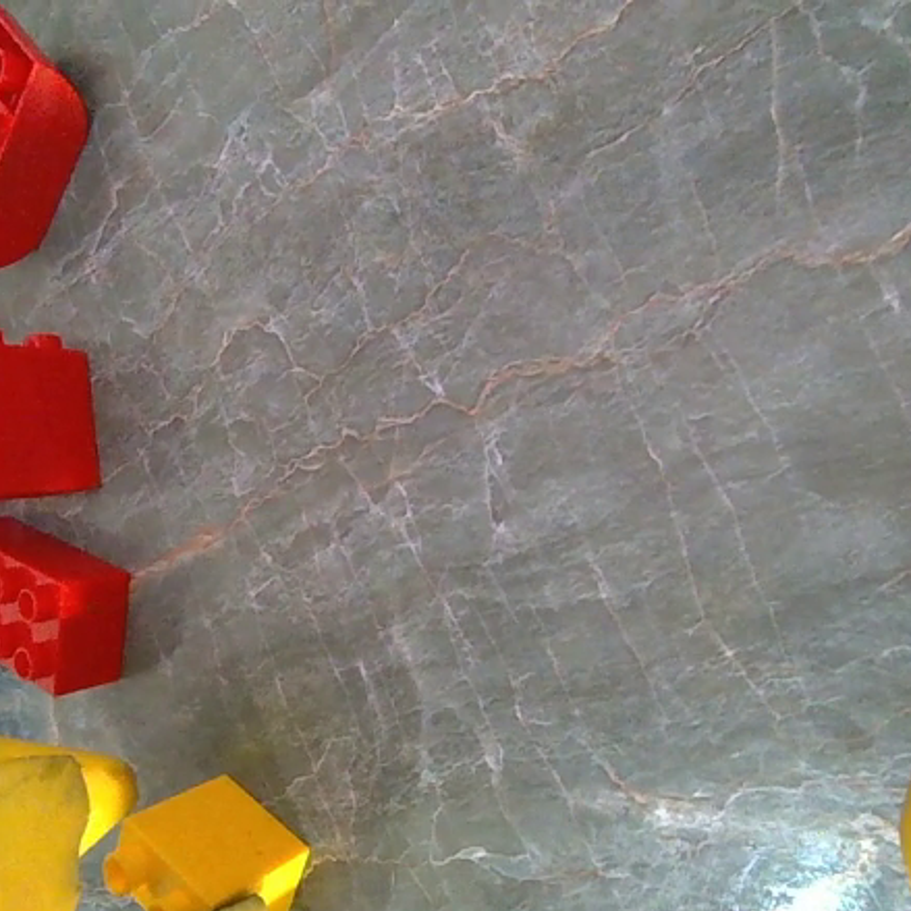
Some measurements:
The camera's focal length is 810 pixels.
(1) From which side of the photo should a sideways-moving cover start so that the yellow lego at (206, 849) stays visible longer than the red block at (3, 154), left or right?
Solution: Left.
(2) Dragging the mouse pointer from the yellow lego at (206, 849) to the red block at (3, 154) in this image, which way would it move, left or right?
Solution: Left.
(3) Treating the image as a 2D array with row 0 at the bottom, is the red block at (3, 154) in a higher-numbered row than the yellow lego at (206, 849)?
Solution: Yes.
